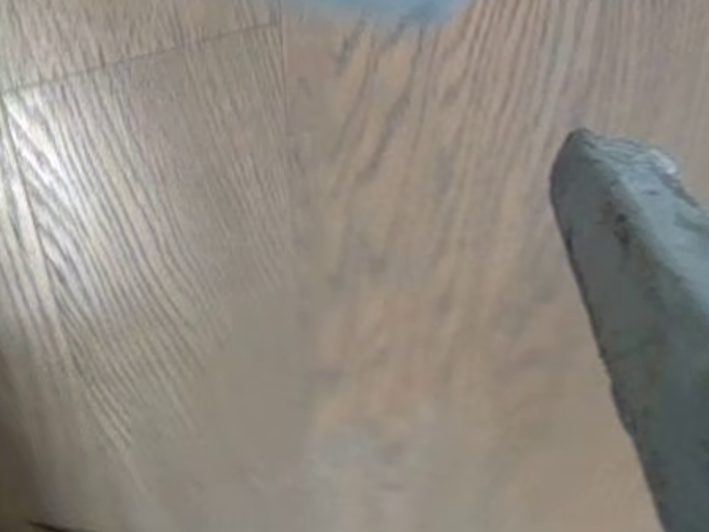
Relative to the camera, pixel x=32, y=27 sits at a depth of 15.7 in.
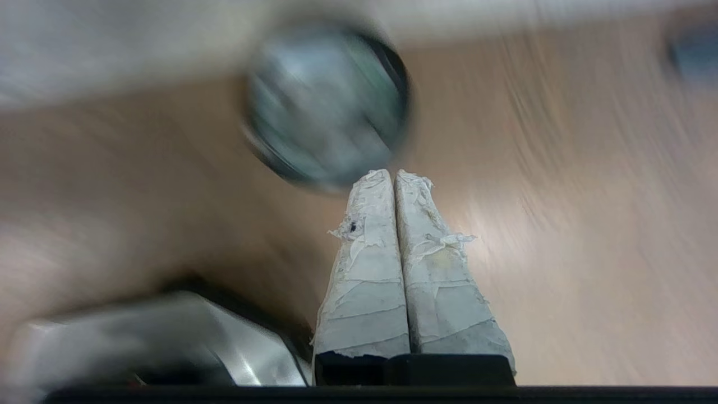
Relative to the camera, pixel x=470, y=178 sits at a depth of 29.5 in.
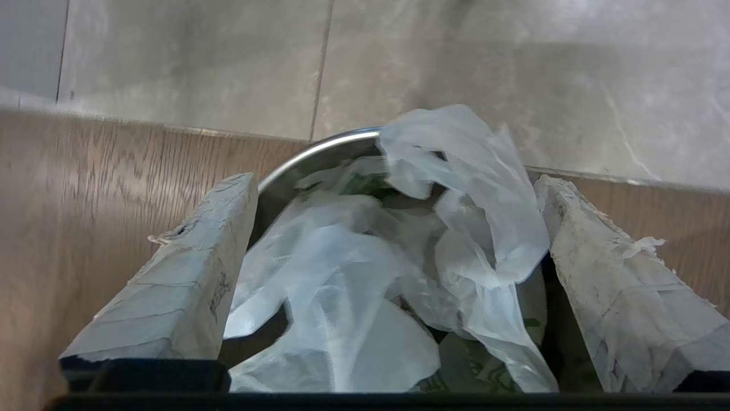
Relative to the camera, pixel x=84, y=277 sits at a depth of 24.8 in.
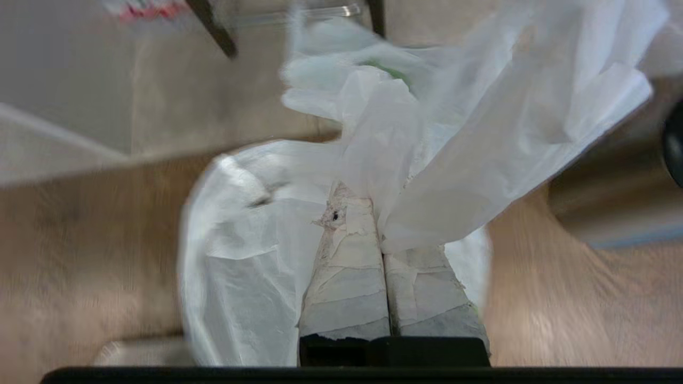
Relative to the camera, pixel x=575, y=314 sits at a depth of 25.8 in.
